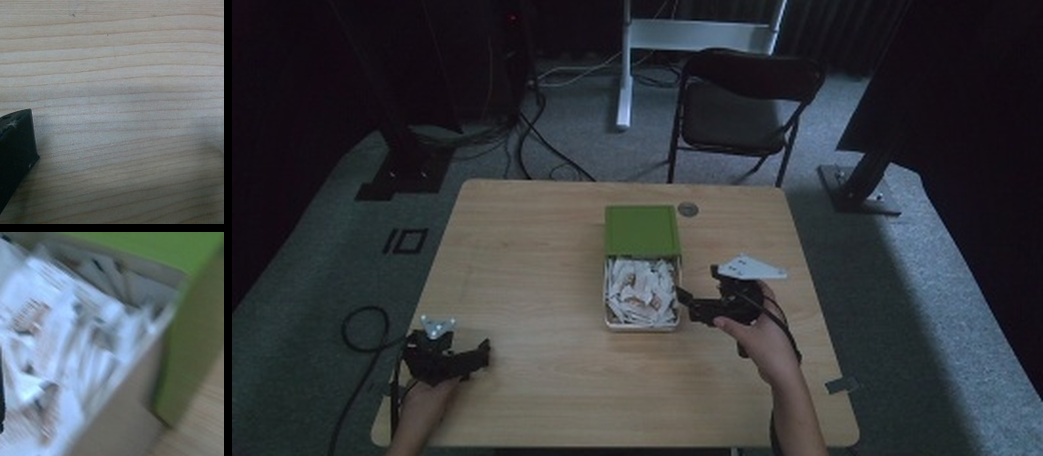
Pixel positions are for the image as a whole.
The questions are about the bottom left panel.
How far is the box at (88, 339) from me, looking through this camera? ~18.6 cm
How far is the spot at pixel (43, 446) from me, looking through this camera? ~18.0 cm
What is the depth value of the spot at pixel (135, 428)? ~18.4 cm
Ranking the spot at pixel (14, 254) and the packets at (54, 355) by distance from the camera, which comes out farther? The spot at pixel (14, 254)
